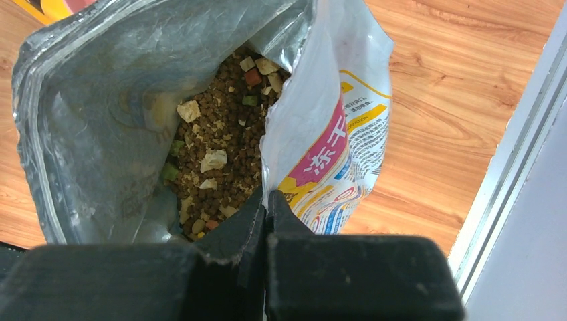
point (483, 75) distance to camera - 0.363 m
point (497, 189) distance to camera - 0.406 m
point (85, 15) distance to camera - 0.144 m
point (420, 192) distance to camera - 0.396 m
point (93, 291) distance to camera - 0.030 m
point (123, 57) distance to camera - 0.173 m
